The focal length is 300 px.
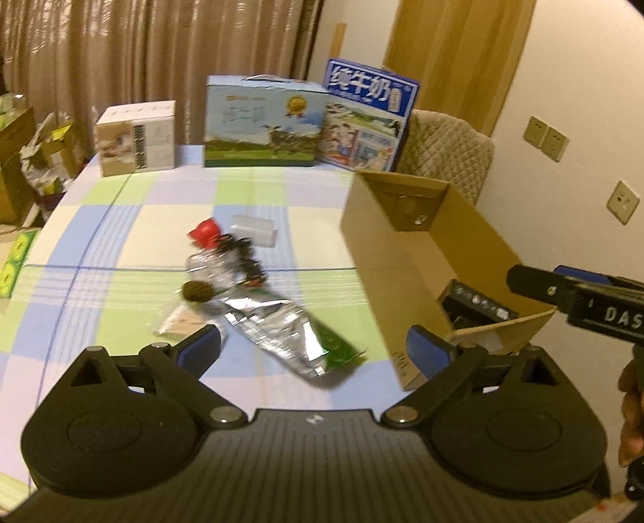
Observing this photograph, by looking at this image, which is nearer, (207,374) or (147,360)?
(147,360)

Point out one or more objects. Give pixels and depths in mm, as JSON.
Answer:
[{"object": "crinkly silver-and-green foil pouch", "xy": [282, 330], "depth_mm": 350}, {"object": "open brown cardboard box", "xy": [423, 258], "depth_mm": 559}]

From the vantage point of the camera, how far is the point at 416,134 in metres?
0.785

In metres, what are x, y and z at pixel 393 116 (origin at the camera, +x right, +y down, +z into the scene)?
(0.187, -0.334, 0.647)

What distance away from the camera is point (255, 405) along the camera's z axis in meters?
0.300

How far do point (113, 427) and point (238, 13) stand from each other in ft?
5.280

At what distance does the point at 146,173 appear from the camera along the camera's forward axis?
1.933ft

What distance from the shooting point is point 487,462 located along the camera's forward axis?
0.040 m

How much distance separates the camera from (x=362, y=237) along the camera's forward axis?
1.529 ft

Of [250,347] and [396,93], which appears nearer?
[250,347]

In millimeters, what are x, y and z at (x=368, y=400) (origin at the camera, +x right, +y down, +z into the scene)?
(63, 173, 327)

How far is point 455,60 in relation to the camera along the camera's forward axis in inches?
27.02

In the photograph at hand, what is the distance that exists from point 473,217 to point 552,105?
0.620m

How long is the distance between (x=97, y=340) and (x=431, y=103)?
97.7 centimetres

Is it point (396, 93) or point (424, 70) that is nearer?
point (396, 93)

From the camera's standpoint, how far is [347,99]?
658 millimetres

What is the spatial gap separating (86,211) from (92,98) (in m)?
1.209

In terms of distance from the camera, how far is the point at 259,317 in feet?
1.179
